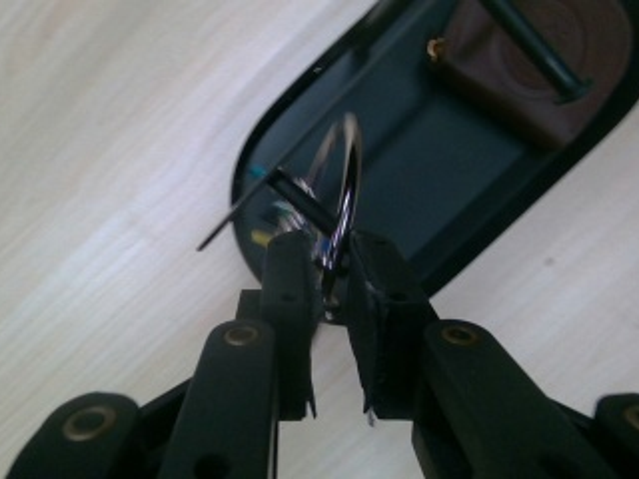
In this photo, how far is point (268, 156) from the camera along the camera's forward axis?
278mm

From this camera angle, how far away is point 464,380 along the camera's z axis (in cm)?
6.2

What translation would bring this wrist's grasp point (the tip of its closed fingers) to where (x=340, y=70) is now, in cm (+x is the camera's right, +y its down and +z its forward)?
(1.2, -11.4, 16.1)

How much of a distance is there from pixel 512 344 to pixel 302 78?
0.23 m

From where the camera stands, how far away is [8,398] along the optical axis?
0.28 metres

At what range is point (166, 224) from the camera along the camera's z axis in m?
0.28

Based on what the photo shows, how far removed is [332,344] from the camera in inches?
11.87

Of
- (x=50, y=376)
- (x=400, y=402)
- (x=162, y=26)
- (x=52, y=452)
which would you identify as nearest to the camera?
(x=52, y=452)

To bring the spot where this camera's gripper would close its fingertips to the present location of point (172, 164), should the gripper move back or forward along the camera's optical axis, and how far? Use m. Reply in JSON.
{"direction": "forward", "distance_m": 0.160}

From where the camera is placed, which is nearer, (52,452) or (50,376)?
(52,452)

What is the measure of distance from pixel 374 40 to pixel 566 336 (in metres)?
0.24

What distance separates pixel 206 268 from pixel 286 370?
0.22 m

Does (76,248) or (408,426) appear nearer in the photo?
(76,248)

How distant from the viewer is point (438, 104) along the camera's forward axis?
11.22 inches

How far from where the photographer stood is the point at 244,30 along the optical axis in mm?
268

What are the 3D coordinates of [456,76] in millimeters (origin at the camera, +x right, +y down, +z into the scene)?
(79, -95, 258)

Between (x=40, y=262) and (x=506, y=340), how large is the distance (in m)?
0.32

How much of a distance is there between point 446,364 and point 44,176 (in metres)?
0.29

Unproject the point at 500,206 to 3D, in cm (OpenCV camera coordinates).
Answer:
(11.9, -2.2, 29.8)

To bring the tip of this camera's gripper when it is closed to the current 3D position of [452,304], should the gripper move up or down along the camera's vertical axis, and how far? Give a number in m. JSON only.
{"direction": "down", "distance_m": 0.037}

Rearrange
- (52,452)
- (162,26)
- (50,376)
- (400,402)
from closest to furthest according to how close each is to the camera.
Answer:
(52,452)
(400,402)
(162,26)
(50,376)

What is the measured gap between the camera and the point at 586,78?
26.4 centimetres

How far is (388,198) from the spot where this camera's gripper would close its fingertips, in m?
0.18

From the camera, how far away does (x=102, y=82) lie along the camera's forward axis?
0.26 m

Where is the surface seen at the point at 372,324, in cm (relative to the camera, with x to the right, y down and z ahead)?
(1.0, 1.6, 8.3)

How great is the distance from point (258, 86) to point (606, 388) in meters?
0.32

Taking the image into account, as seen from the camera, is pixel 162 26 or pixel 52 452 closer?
pixel 52 452
